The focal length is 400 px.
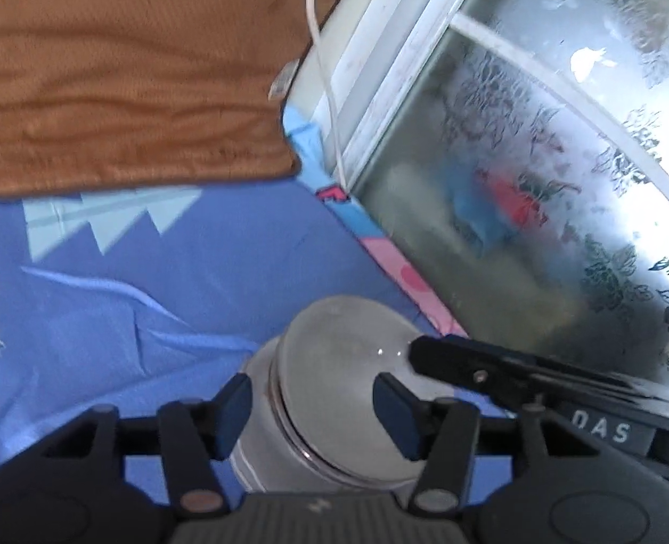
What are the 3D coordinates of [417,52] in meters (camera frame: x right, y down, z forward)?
(0.109, -0.284, 0.448)

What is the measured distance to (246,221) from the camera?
330mm

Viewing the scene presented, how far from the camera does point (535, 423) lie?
0.265 ft

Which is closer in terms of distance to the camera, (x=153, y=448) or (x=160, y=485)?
(x=153, y=448)

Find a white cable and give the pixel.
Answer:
(311, 3)

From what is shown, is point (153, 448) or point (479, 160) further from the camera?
point (479, 160)

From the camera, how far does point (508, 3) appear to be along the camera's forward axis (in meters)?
0.36

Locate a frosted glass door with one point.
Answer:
(575, 164)

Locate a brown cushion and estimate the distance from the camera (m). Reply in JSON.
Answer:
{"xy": [122, 57], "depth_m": 0.283}

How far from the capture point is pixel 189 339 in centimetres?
22.0

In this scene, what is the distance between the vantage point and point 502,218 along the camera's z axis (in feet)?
1.45

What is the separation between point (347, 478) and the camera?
0.449 feet

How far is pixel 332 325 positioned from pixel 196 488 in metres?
0.12

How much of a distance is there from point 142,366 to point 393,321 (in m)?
0.14

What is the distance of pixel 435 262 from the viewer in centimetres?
52.5

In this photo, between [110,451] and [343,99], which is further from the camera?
[343,99]

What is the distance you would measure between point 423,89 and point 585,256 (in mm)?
288

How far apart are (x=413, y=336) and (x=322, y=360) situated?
5.3cm

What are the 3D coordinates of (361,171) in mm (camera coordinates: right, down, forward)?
(40, -148, 568)

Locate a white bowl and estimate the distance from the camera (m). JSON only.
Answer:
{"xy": [255, 456], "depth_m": 0.155}

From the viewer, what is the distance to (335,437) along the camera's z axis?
0.466 ft

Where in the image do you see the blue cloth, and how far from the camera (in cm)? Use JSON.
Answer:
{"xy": [69, 308], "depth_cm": 19.7}
